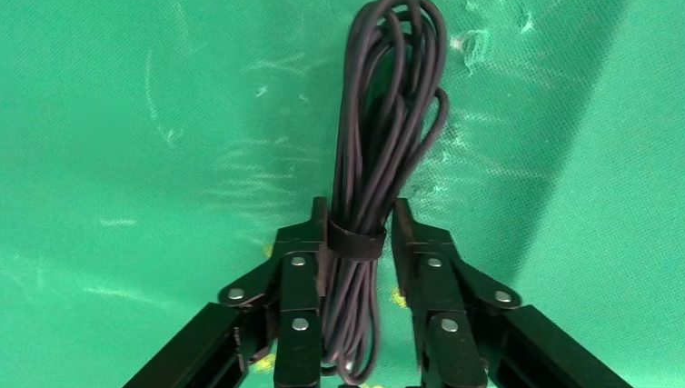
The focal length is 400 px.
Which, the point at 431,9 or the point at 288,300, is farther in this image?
the point at 431,9

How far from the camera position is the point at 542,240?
178 millimetres

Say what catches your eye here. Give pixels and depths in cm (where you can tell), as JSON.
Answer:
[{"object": "data cable", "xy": [383, 136]}, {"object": "green cloth", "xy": [91, 119], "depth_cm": 18.6}]

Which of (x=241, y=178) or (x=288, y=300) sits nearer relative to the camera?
(x=288, y=300)

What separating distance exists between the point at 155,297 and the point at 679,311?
0.847ft

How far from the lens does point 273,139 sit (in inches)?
7.06

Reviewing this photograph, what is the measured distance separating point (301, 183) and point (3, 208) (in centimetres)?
16.1

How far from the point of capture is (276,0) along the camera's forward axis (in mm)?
163

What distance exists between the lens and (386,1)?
0.142 meters

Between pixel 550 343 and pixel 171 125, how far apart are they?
171 millimetres

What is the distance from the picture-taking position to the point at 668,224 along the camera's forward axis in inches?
6.70

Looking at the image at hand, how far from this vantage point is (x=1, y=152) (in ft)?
0.644

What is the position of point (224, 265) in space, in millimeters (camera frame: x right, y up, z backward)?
(-60, -37, -200)

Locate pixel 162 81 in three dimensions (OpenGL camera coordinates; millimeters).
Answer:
(-81, 50, -178)

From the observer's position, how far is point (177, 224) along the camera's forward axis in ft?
0.645

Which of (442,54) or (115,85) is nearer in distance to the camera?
(442,54)

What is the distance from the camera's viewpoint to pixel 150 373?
0.080 metres

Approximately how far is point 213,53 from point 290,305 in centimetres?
12.1
